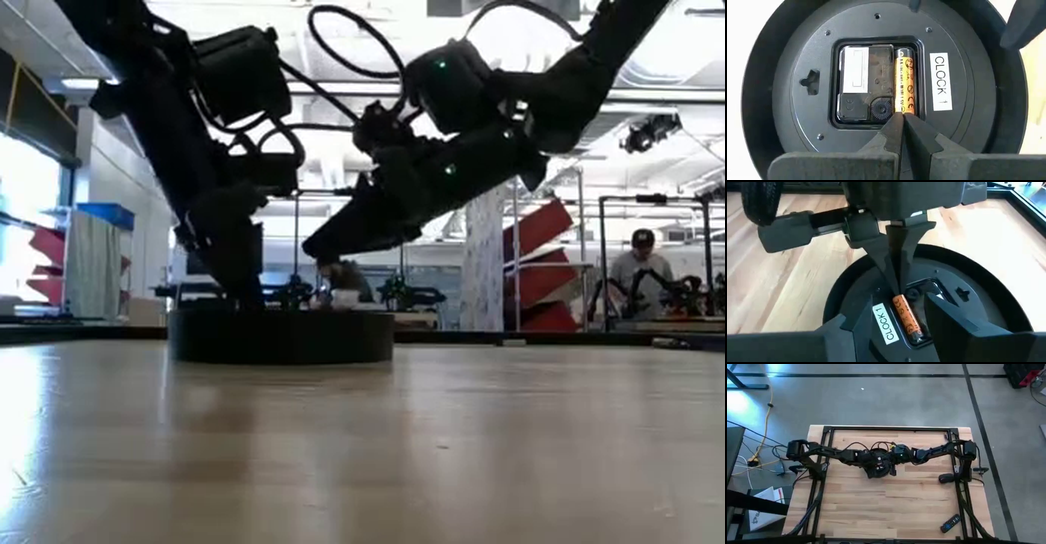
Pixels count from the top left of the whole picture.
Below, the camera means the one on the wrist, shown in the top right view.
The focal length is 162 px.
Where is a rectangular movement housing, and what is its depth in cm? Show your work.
Position in the image: (864, 82)
Opposite edges: (865, 46), (865, 120)
Apparent span = 120 − 46 = 74 px
Real span ≈ 5.1 cm
Distance from the camera = focal length × real span / apparent span = 162 × 5.1 / 74 = 11.2 cm
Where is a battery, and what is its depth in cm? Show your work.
Position in the image: (906, 92)
Opposite edges: (903, 48), (904, 112)
Apparent span = √((904 − 903)² + (112 − 48)²) = 64 px
Real span ≈ 4.4 cm
Distance from the camera = focal length × real span / apparent span = 162 × 4.4 / 64 = 11.1 cm
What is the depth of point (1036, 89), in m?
0.139
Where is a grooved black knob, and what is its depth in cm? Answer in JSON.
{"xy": [882, 109], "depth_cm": 10.4}
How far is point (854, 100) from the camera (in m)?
0.106
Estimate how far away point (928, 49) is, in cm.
11.0
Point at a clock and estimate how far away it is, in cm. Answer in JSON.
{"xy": [877, 90], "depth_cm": 10.6}
